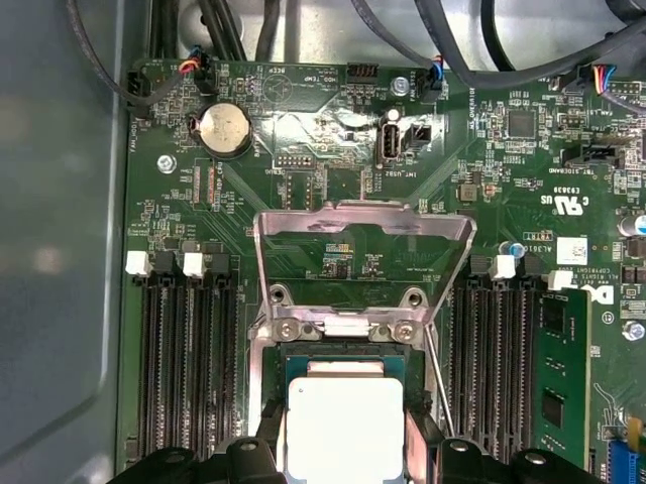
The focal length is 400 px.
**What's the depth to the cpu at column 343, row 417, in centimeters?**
14.7 centimeters

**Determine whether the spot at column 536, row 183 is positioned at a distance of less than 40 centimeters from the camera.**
yes

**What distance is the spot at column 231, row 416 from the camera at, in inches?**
6.3 inches

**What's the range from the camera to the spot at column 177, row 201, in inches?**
6.5 inches

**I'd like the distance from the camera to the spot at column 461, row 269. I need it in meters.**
0.166 meters

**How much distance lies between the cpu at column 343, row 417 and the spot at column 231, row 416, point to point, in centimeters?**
4.7 centimeters

